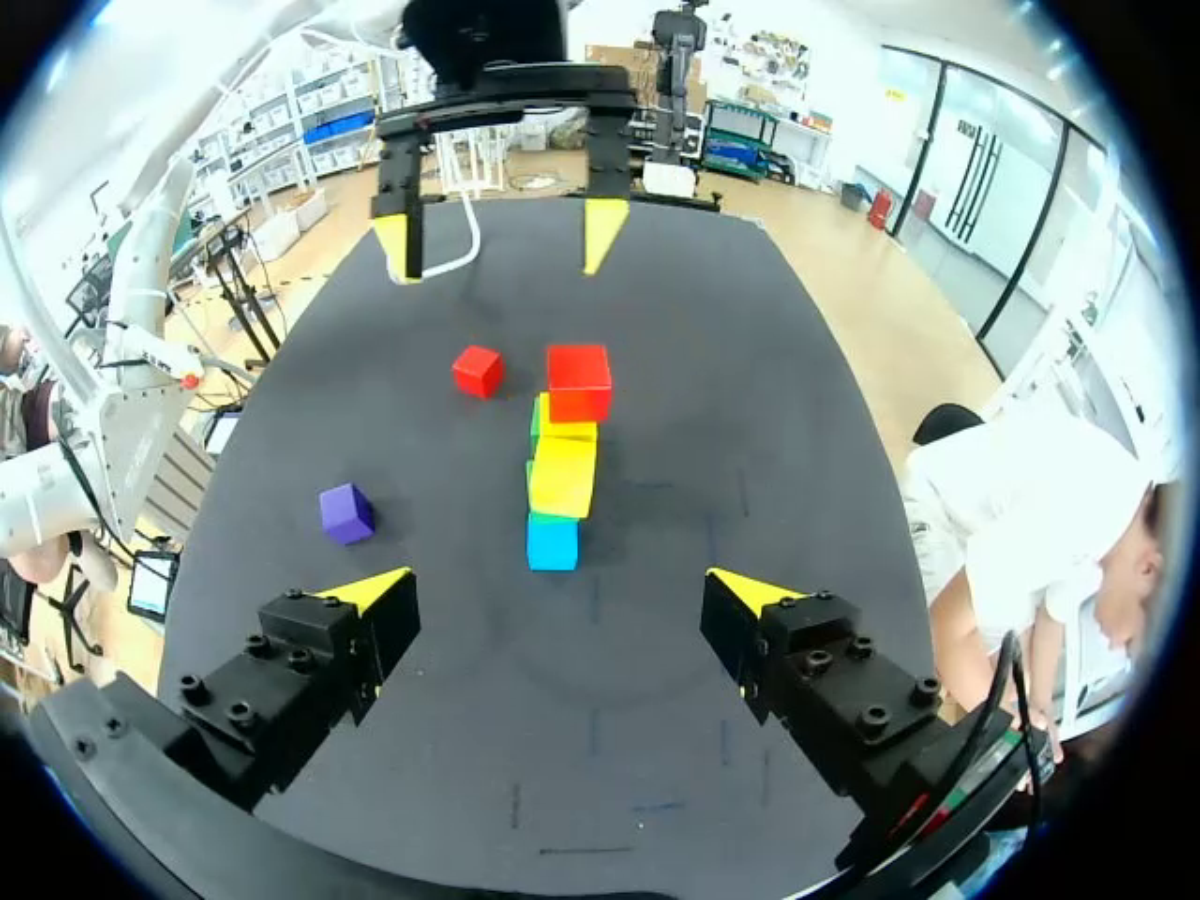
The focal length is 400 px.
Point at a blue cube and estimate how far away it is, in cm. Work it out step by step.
Location: (552, 539)
Edges: (527, 541), (578, 541)
Size in the image = 578 - 527 = 51 px
Physical size: about 3.1 cm
Depth = focal length * physical size / size in the image = 400 * 3.1 / 51 = 24.3 cm
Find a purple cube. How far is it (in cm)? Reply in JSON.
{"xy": [347, 520], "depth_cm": 23.2}
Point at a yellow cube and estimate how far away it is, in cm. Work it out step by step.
Location: (565, 464)
Edges: (557, 514), (567, 440)
Size in the image = sqrt((567 - 557)^2 + (514 - 440)^2) = 75 px
Physical size: about 3.8 cm
Depth = focal length * physical size / size in the image = 400 * 3.8 / 75 = 20.3 cm
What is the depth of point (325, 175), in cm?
312.4
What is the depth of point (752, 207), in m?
2.57
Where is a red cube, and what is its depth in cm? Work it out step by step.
Location: (582, 379)
Edges: (579, 345), (579, 420)
Size in the image = 420 - 345 = 75 px
Physical size: about 3.9 cm
Depth = focal length * physical size / size in the image = 400 * 3.9 / 75 = 20.8 cm
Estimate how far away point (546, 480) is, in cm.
19.2
